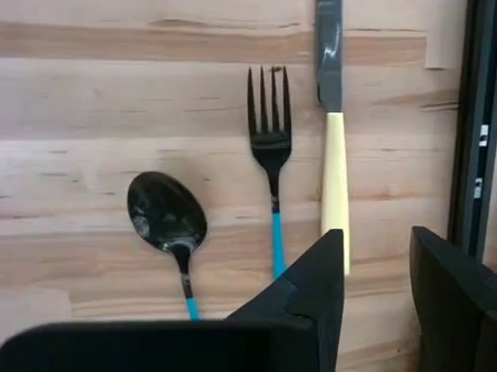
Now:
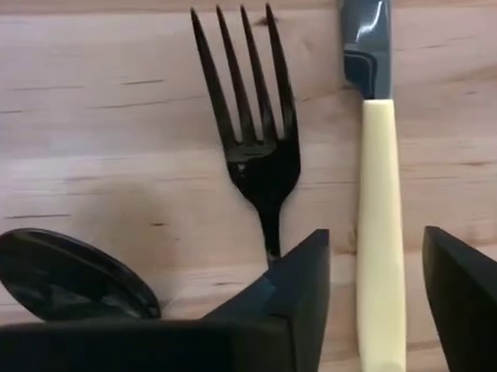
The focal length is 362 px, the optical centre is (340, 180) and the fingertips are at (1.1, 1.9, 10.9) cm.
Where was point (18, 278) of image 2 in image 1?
[139, 202]
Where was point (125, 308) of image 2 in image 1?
[188, 226]
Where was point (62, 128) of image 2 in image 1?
[159, 121]
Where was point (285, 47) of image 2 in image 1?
[288, 83]
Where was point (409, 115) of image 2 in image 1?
[352, 121]
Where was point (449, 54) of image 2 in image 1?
[373, 90]
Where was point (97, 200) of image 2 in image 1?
[174, 163]
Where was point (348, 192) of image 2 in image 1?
[316, 164]
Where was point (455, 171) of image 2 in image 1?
[378, 154]
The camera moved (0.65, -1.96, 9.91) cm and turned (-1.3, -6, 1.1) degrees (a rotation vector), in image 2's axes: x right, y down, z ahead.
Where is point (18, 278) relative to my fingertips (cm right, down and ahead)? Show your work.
Same point in image 1: (139, 202)
Lens distortion: small
Without the rotation = (139, 202) rotated by (1.3, 6, -1.1) degrees = (187, 196)
Shift in x = 187 - 18 = 169 px
Pixels from centre = 187 - 340 = -153 px
Depth = (focal length * move right - pixels from centre * move ahead) / shift = (362 * 0.65 - (-153) * 9.91) / 169 = (235.3 - (-1516.23)) / 169 = 1751.53 / 169 = 10.4 cm
Right of the camera = (x - centre x) * depth / focal length = (18 - 340) * 10.4 / 362 = -9.3 cm
Down from the camera = (y - centre y) * depth / focal length = (278 - 180) * 10.4 / 362 = 2.8 cm
From the fingertips = (right, down, depth) - fingertips = (-9.3, 2.8, 10.4) - (1.1, 1.9, 10.9) = (-10.4, 0.9, -0.5) cm
Between the fingers? no
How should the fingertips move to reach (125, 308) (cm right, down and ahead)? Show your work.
Same point in image 1: (188, 226)
Lens distortion: small
Without the rotation = (188, 226) rotated by (1.3, 6, -1.1) degrees = (232, 219)
Shift in x = 232 - 125 = 107 px
Pixels from centre = 232 - 340 = -108 px
Depth = (focal length * move right - pixels from centre * move ahead) / shift = (362 * 0.65 - (-108) * 9.91) / 107 = (235.3 - (-1070.28)) / 107 = 1305.58 / 107 = 12.2 cm
Right of the camera = (x - centre x) * depth / focal length = (125 - 340) * 12.2 / 362 = -7.2 cm
Down from the camera = (y - centre y) * depth / focal length = (308 - 180) * 12.2 / 362 = 4.3 cm
From the fingertips = (right, down, depth) - fingertips = (-7.2, 4.3, 12.2) - (1.1, 1.9, 10.9) = (-8.3, 2.4, 1.3) cm
Between the fingers? no
